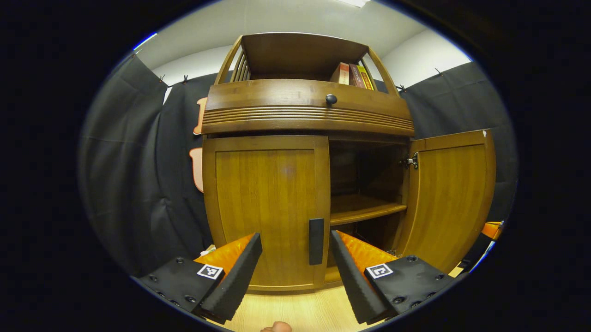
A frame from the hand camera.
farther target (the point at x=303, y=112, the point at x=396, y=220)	The point at x=396, y=220
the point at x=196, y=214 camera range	69.6 centimeters
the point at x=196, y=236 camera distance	68.7 centimeters
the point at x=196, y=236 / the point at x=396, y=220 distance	105.3 centimeters
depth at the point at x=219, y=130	26.2 centimeters
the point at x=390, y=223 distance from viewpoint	40.4 centimeters
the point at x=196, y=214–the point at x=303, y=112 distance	85.2 centimeters
